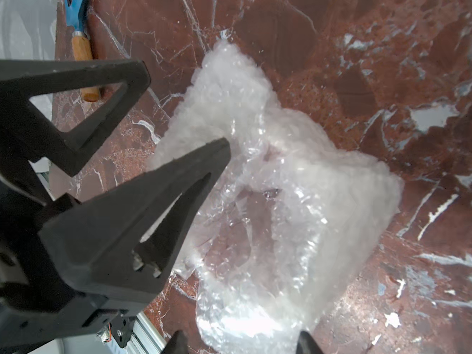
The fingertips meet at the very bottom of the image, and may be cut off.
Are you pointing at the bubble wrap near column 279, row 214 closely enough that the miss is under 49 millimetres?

yes

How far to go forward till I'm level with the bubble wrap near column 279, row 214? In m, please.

approx. 0.033 metres

